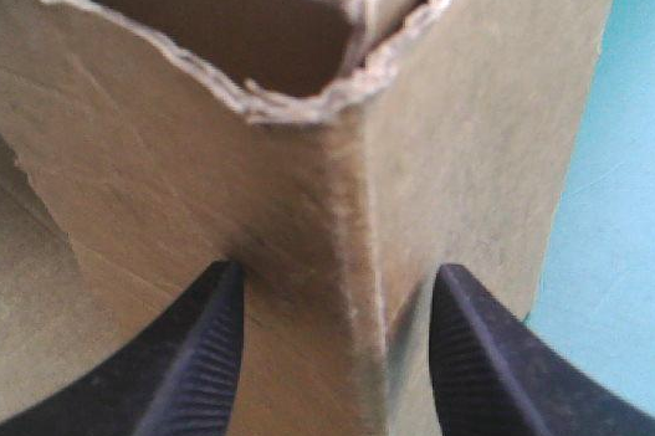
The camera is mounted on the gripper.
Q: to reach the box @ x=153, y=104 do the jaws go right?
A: nope
